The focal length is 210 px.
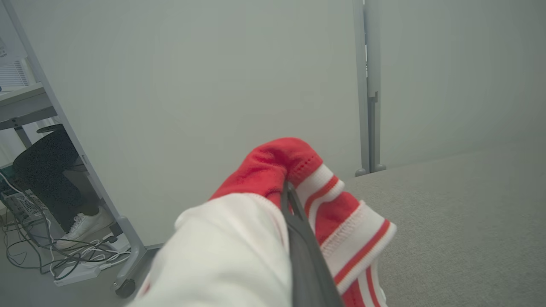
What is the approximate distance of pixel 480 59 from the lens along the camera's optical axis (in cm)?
65.4

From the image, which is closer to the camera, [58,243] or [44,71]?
[44,71]

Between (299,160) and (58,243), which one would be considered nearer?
(299,160)

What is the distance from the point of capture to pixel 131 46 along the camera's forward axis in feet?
1.98

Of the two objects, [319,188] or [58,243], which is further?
[58,243]

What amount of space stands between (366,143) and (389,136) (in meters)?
0.08

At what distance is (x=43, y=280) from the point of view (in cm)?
93.8

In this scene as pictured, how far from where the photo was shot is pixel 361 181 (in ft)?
1.57

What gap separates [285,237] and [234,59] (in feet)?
2.23

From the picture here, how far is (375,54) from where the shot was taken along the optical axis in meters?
0.65

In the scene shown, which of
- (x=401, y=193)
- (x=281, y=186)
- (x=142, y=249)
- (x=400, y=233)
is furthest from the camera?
(x=142, y=249)

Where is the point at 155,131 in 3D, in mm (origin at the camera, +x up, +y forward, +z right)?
(132, 704, -397)

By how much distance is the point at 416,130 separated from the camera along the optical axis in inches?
29.34

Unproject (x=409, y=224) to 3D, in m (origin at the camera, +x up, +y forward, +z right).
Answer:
(-0.080, 0.311, 0.206)

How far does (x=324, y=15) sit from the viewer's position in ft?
1.96

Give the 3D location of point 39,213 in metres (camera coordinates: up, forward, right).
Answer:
(-0.234, 1.103, -1.295)

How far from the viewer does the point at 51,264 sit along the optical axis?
1.00 metres

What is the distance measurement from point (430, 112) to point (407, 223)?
607 mm

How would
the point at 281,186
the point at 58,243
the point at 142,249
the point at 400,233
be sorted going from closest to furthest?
the point at 281,186 < the point at 400,233 < the point at 142,249 < the point at 58,243

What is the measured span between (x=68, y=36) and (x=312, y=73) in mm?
737

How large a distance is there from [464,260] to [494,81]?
0.81 m

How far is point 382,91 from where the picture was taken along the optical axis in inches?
27.20

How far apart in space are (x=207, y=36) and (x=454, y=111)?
33.97 inches
